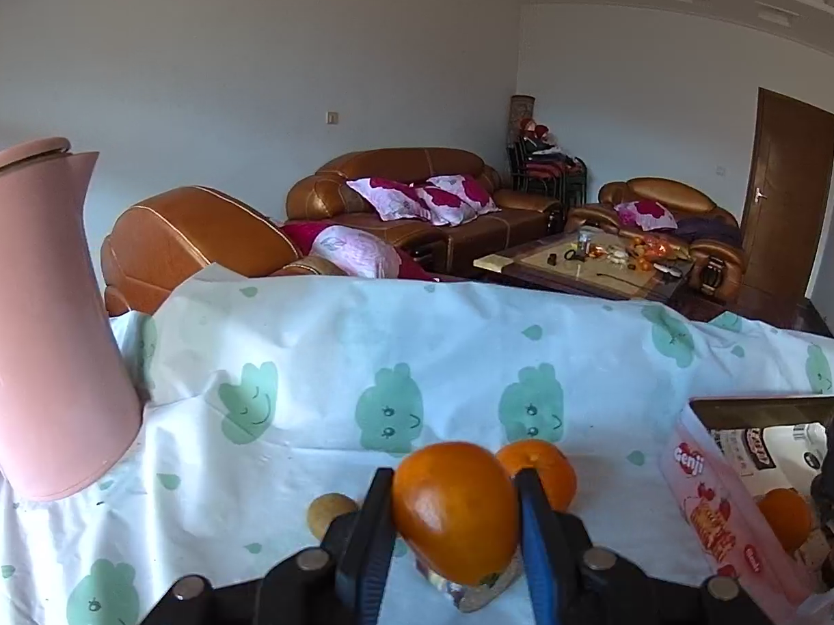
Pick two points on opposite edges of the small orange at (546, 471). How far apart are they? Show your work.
Real size ≈ 4.2 cm
Edges: (509, 444), (576, 493)
Size in the image = √((576 − 509)² + (493 − 444)²) = 83 px
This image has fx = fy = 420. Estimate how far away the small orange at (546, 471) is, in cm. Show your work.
Distance = focal length × real size ÷ size in the image = 420 × 4.2 ÷ 83 = 21.3 cm
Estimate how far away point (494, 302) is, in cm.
29.4
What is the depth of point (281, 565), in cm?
7.3
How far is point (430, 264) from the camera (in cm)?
215.8
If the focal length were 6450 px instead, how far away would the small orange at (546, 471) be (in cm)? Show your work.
Distance = focal length × real size ÷ size in the image = 6450 × 4.2 ÷ 83 = 326.4 cm
